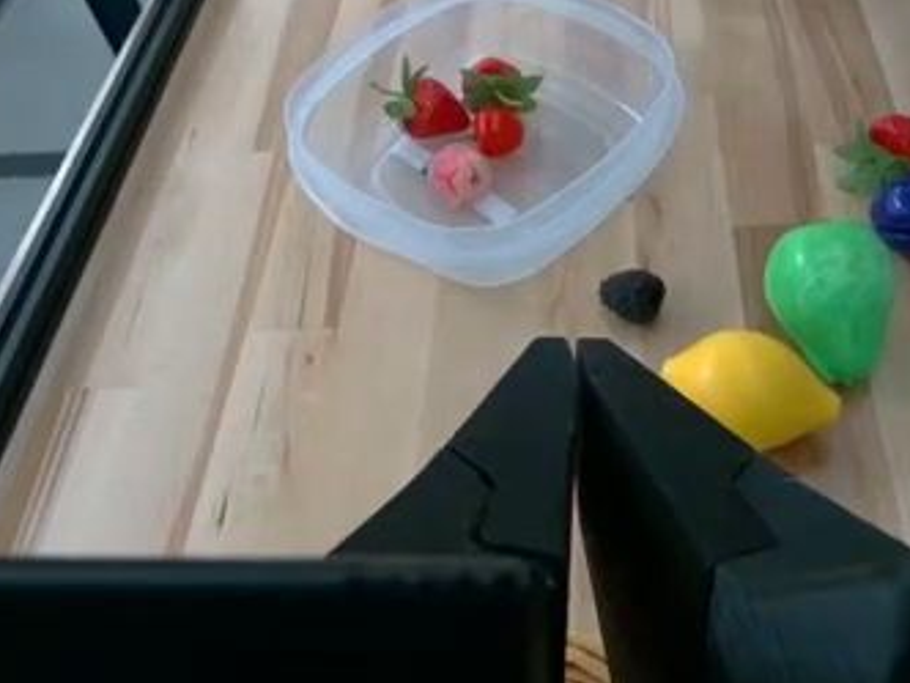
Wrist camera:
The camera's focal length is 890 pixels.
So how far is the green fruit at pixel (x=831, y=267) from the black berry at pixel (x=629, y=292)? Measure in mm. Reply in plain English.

Just about 86 millimeters.

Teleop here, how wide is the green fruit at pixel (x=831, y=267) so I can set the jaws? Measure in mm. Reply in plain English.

Best guess: 45 millimeters.

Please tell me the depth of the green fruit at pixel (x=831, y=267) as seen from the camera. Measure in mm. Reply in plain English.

Close to 331 millimeters.

